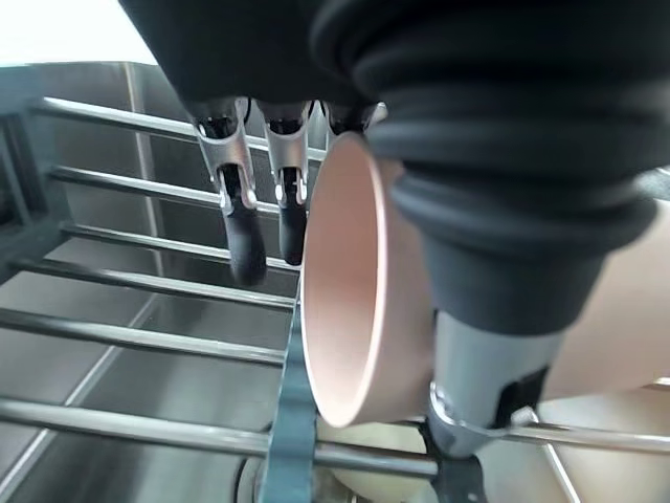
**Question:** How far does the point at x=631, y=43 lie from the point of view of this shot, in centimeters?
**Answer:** It's 3.7 cm away.

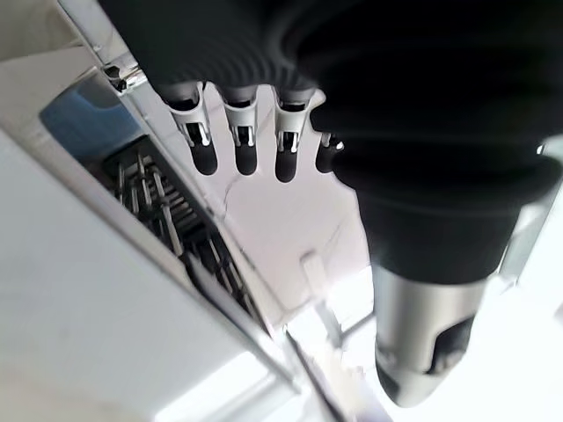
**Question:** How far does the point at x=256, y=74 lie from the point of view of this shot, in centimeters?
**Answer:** It's 7.4 cm away.

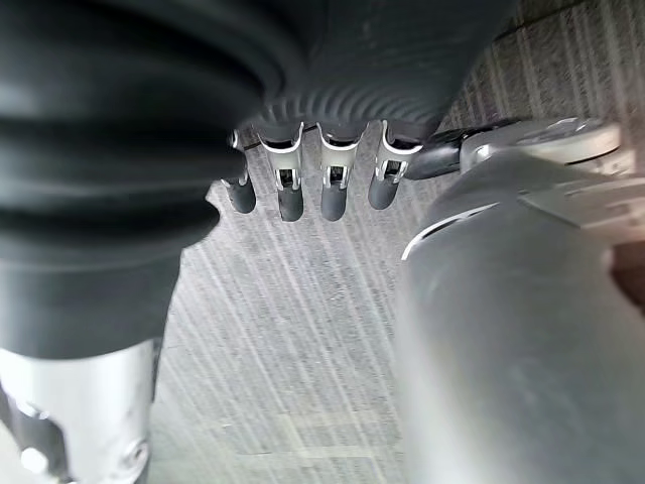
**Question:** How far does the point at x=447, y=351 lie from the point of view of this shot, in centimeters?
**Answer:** It's 14.2 cm away.

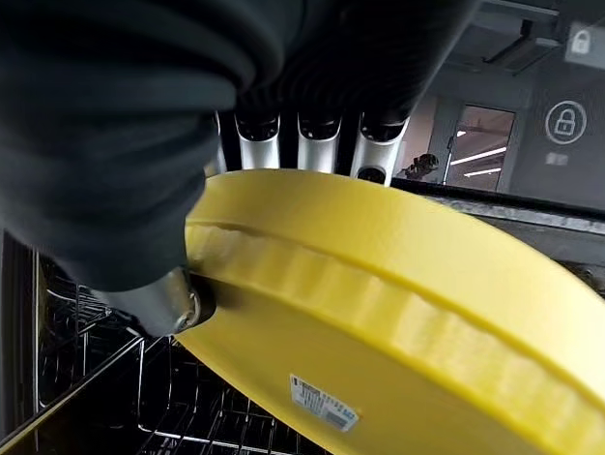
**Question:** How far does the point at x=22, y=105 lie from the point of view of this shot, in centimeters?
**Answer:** It's 4.0 cm away.

